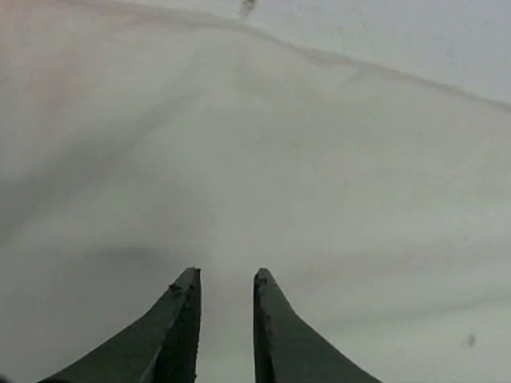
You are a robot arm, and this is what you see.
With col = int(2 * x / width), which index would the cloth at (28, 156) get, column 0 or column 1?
column 0

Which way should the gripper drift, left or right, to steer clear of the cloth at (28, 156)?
right

